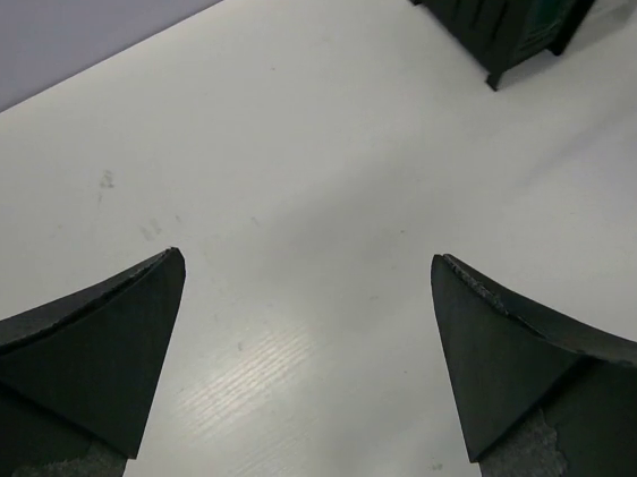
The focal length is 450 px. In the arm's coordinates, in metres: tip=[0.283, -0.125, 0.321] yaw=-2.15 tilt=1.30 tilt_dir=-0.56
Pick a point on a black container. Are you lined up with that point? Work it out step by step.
Black container: at (504, 20)
Where the gripper would land if it went straight down: (338, 356)
Offset right in the image ≈ 0.181 m
Offset up in the image ≈ 0.328 m
Image right, in the arm's axes = (cos(yaw), sin(yaw)) = (cos(-2.15), sin(-2.15)) = (-0.547, -0.837)
Image up, in the arm's axes = (-sin(yaw), cos(yaw)) = (0.837, -0.547)
Move = offset right × image right + offset up × image up = 0.181 × (-0.547, -0.837) + 0.328 × (0.837, -0.547) = (0.176, -0.331) m
Target = tip + move = (0.283, -0.125) + (0.176, -0.331) = (0.459, -0.456) m
Distance to move = √(0.176² + (-0.331)²) = 0.375 m
Lined up (within 0.02 m)? 0.375 ≥ 0.02, so no
